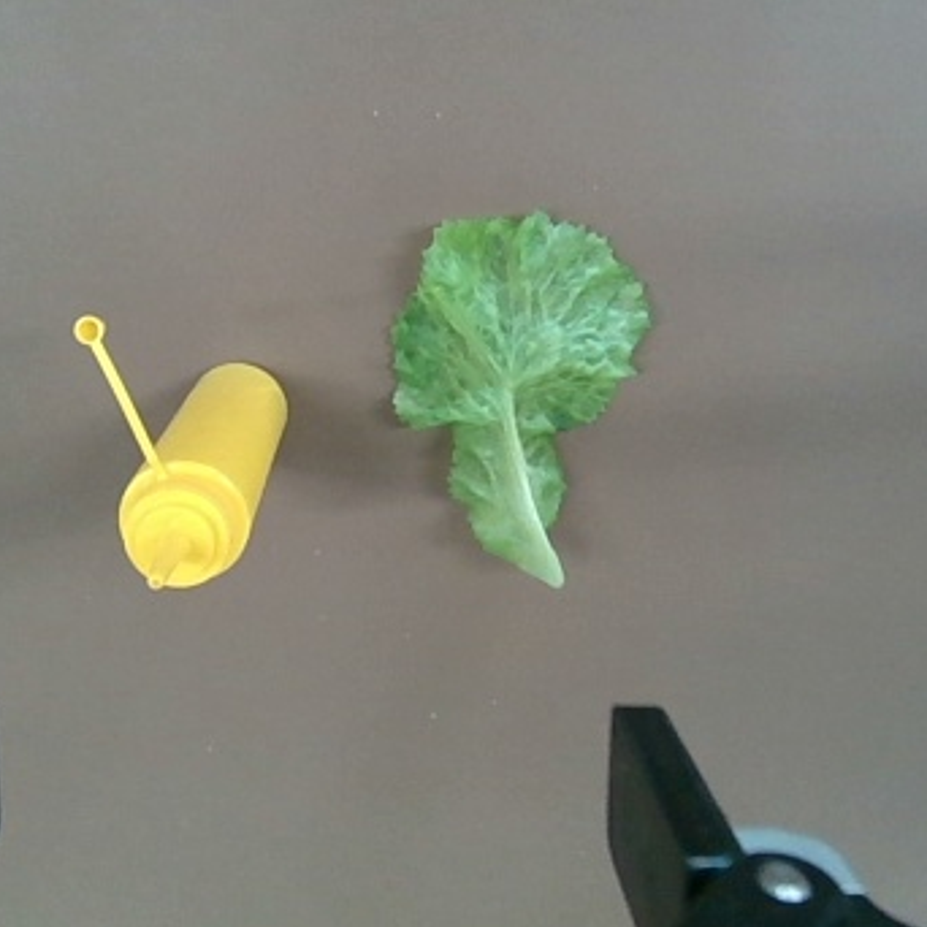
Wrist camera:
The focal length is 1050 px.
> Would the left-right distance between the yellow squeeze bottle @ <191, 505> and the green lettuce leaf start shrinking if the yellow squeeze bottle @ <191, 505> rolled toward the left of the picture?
no
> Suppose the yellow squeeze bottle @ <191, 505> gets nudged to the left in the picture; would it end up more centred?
no
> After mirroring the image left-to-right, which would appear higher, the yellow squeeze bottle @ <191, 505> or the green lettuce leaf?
the green lettuce leaf
